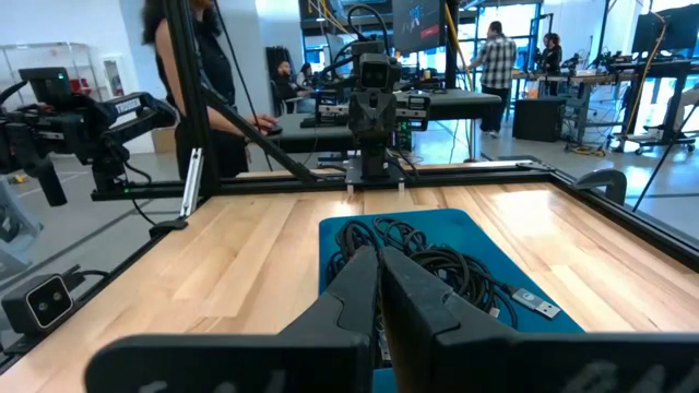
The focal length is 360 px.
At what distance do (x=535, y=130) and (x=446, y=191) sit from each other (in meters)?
4.91

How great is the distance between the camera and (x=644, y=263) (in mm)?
438

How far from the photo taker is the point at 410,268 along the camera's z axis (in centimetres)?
8.9

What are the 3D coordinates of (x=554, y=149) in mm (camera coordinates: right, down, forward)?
(2630, -632, 4452)

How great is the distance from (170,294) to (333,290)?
17.11 inches

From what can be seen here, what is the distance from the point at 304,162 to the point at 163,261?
609mm

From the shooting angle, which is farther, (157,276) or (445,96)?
(445,96)

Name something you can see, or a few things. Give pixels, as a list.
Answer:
- cables (431, 262)

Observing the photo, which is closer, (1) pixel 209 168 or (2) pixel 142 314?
(2) pixel 142 314

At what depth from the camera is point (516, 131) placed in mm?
5034

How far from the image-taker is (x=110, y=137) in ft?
2.49

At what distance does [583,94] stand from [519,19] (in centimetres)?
139.8

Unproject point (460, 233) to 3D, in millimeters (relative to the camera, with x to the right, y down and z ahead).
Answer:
(138, 41, 429)

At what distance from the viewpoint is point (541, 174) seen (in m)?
0.75

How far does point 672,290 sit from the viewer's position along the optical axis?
15.17 inches

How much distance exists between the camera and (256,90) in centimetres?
555.9

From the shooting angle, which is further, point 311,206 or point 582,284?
point 311,206

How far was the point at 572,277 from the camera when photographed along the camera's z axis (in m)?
0.42
